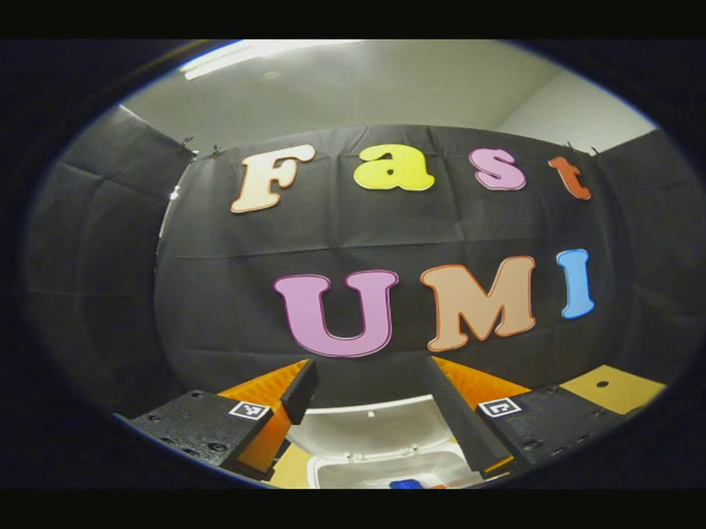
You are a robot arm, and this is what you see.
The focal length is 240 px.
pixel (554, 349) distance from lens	0.478m
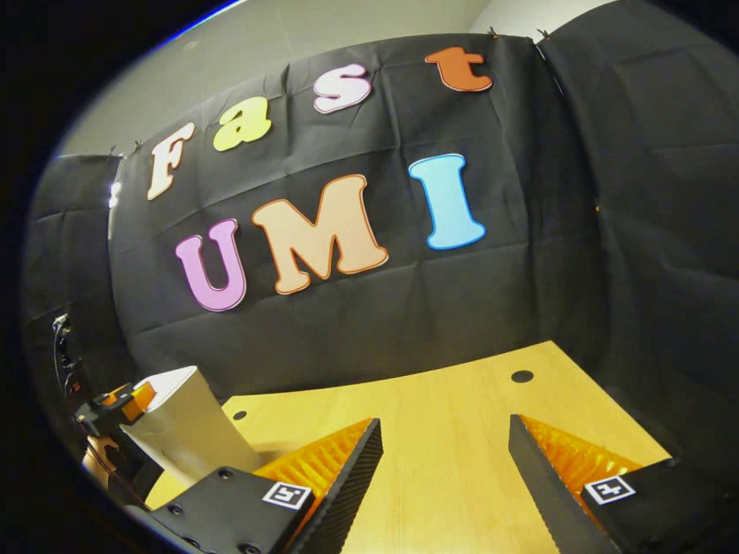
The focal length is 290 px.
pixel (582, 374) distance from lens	0.470m
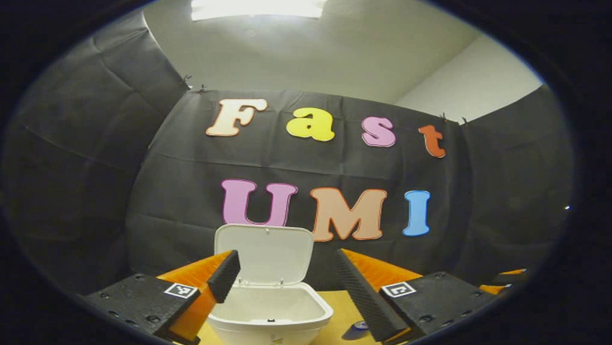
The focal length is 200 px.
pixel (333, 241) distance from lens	0.731m
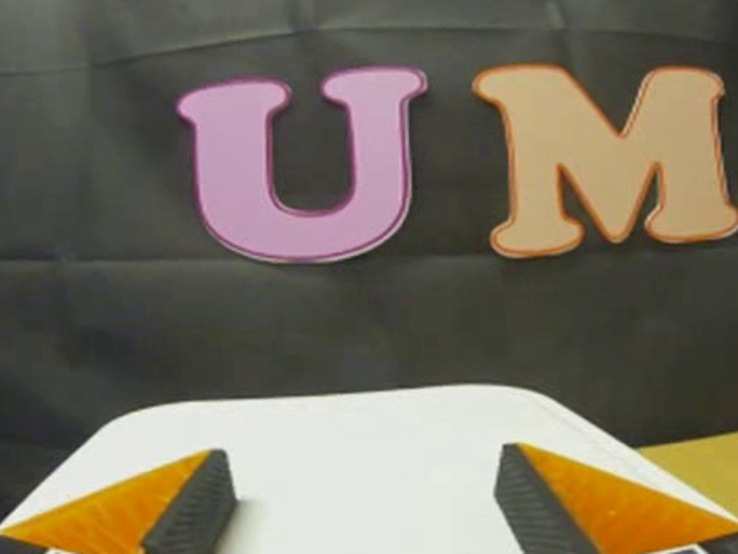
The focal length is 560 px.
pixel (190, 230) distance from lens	0.642m
